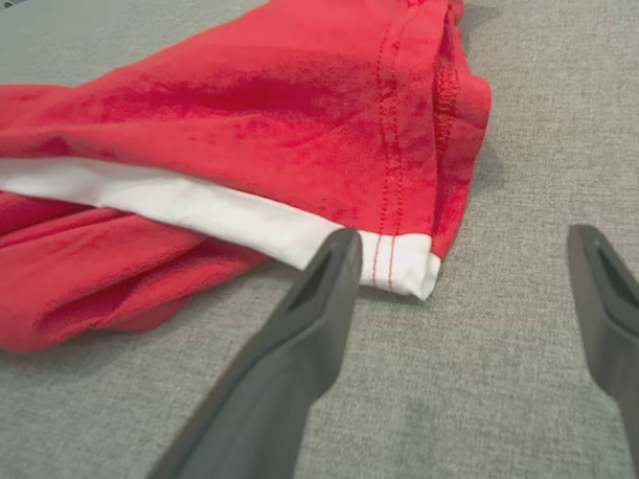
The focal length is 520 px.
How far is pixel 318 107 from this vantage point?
0.572ft

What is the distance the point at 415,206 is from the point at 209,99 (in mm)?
80

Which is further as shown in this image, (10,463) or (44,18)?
(44,18)

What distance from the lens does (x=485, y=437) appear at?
0.429 feet

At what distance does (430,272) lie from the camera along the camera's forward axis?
0.529ft

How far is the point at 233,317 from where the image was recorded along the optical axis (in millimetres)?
186

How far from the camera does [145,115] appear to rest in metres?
0.194

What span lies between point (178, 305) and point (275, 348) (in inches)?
4.72

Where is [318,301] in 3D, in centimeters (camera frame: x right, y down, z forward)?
(0.0, 1.0, 9.0)

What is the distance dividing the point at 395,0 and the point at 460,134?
66mm

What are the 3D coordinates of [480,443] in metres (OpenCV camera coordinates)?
(0.041, 0.053, 0.131)

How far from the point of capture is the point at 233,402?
7.5 cm

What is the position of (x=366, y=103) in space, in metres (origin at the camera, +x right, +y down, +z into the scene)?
(0.015, -0.044, 0.167)

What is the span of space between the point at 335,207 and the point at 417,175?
2.9 cm

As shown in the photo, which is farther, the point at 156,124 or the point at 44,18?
the point at 44,18

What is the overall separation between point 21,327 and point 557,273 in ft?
0.536

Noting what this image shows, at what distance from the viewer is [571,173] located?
0.173 m

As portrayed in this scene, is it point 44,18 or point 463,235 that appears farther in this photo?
point 44,18

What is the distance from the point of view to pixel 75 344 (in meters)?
0.203

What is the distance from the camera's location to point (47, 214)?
0.203 m

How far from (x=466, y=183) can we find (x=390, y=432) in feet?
0.279
